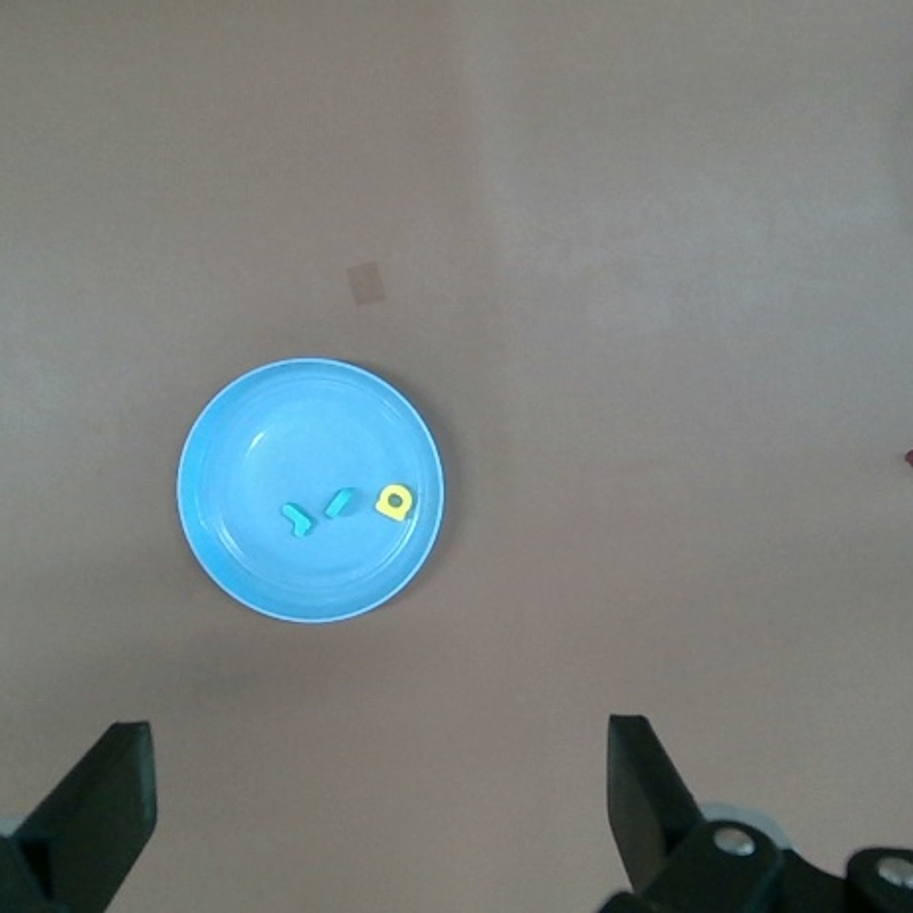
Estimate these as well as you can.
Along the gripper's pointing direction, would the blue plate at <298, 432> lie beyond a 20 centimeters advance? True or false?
True.
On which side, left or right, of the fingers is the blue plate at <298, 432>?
Left.
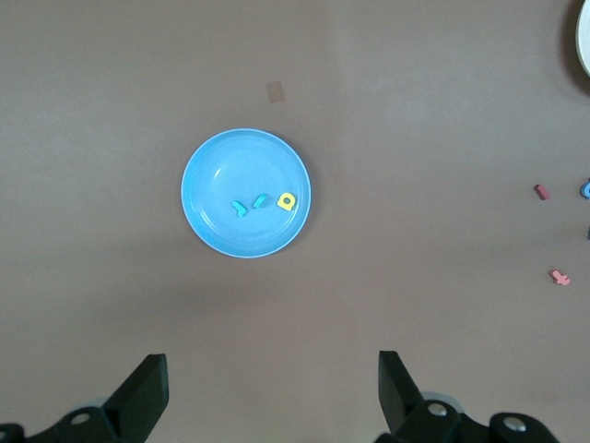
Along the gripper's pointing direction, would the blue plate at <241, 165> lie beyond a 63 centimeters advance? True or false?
False.
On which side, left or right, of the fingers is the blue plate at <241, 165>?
Left.
